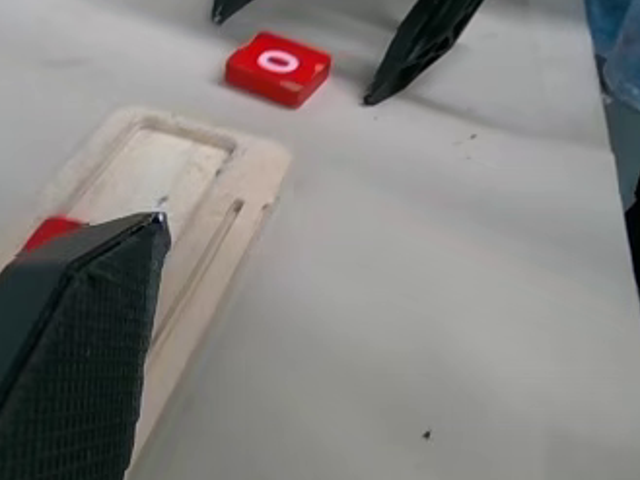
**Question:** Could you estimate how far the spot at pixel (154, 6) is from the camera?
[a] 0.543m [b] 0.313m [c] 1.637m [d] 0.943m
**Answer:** b

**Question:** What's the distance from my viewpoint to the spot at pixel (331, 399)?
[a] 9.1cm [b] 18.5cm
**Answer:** b

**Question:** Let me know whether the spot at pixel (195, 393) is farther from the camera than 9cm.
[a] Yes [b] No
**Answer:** a

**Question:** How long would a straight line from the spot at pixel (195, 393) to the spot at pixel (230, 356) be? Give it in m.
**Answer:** 0.014m

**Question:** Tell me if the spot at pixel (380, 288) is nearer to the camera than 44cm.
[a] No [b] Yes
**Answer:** b

